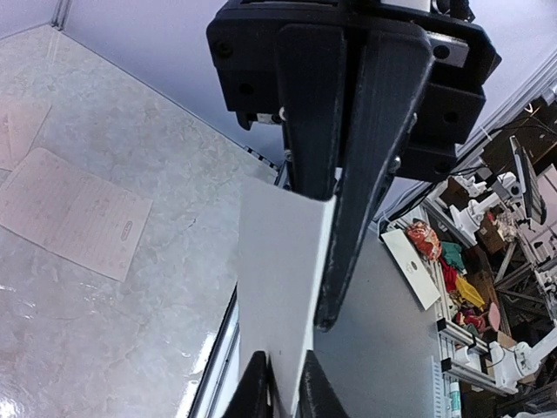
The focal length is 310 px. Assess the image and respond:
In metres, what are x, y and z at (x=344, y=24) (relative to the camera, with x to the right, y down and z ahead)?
(0.018, -0.051, 0.074)

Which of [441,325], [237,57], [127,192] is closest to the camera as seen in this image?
[237,57]

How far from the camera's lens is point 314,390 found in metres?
0.07

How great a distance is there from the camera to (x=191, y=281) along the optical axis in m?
0.39

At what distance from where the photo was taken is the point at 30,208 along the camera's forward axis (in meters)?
0.30

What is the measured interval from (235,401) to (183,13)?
69.4 centimetres

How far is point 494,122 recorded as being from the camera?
0.54 metres

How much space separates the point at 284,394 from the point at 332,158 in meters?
0.07

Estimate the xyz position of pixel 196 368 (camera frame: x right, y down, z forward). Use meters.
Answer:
(-0.098, 0.187, 0.320)

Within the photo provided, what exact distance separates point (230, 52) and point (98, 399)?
1.083 ft

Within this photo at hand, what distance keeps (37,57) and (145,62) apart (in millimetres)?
261

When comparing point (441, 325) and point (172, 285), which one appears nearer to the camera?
point (172, 285)

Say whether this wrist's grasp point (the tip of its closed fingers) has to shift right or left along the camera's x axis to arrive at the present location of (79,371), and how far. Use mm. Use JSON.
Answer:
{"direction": "left", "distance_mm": 207}

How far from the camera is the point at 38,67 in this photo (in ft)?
1.40

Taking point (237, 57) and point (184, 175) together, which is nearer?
point (237, 57)

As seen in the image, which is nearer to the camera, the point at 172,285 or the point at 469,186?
the point at 172,285

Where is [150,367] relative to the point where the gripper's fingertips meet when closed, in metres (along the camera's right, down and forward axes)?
(-0.144, 0.124, 0.197)

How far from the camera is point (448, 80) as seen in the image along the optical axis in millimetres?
91

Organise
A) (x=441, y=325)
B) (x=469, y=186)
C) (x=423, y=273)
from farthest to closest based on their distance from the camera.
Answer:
(x=469, y=186), (x=423, y=273), (x=441, y=325)

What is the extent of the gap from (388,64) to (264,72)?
0.144 feet

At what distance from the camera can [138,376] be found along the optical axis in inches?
10.88

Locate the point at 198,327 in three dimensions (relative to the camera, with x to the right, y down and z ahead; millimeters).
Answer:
(-100, 147, 355)

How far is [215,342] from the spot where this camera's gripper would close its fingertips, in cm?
29.8

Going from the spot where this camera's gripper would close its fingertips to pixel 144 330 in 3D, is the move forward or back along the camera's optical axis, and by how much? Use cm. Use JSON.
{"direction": "forward", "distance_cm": 21.8}

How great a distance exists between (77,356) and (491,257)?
12.856 ft

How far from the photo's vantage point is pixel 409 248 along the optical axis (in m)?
0.77

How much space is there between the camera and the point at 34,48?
1.456 ft
